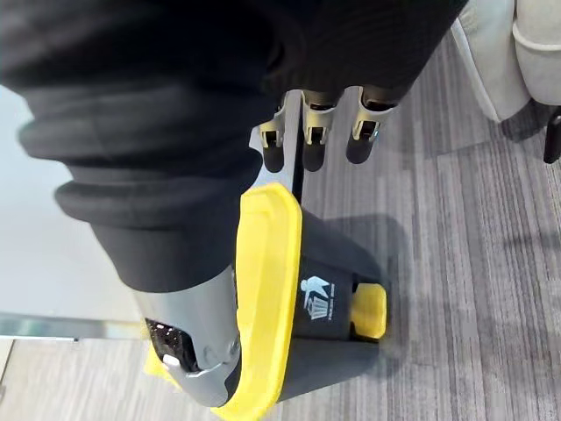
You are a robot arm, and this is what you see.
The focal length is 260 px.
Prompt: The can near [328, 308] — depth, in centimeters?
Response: 52.4 cm.

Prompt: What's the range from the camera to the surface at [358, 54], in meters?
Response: 0.072 m.

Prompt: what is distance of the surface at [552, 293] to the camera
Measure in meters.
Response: 0.462 m.

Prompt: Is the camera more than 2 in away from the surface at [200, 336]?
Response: Yep.

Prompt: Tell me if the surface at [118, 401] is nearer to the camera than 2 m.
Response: Yep.

